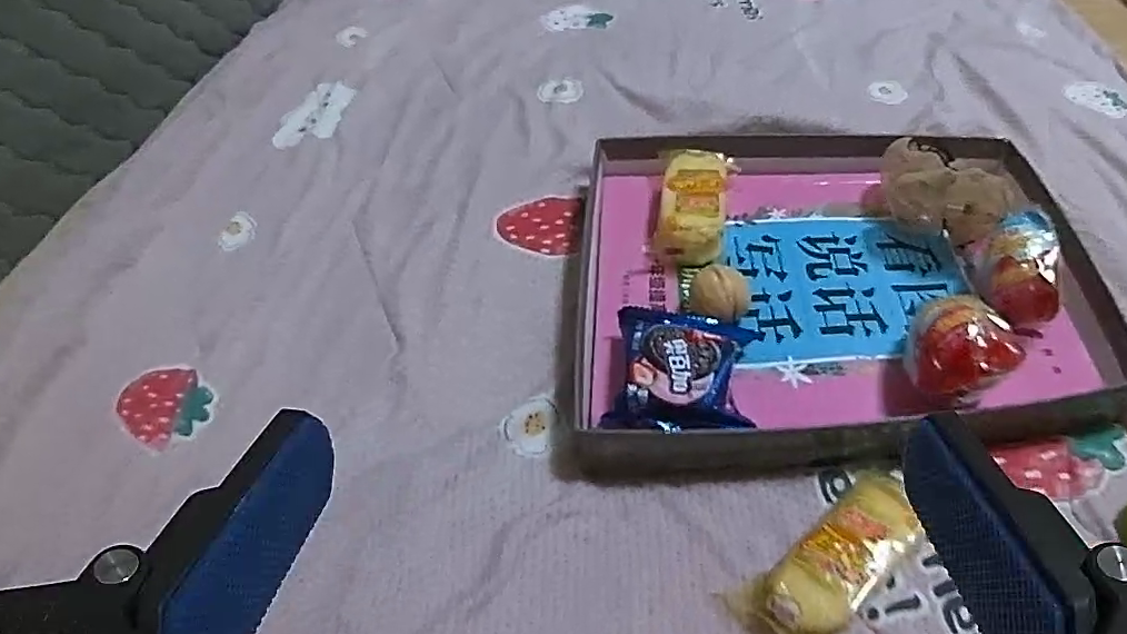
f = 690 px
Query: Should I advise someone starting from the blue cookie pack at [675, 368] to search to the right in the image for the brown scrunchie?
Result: Yes
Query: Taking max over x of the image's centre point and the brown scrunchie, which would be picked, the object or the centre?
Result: The object
